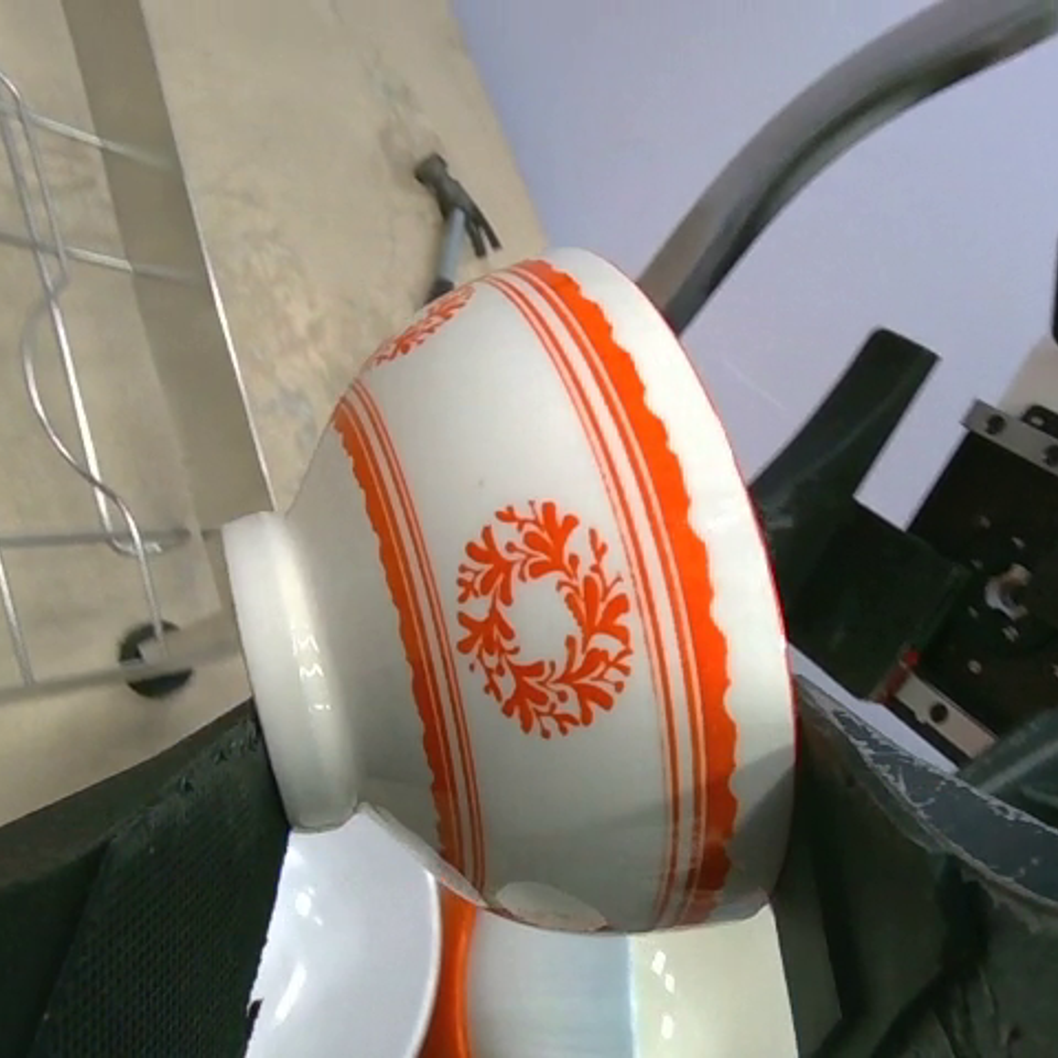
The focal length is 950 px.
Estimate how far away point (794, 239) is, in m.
0.663
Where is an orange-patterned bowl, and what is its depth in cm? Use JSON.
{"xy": [508, 596], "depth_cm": 10.8}
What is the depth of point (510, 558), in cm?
10.8
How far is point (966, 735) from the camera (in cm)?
26.8
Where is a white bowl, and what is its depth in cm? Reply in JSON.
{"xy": [344, 986], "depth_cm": 28.9}
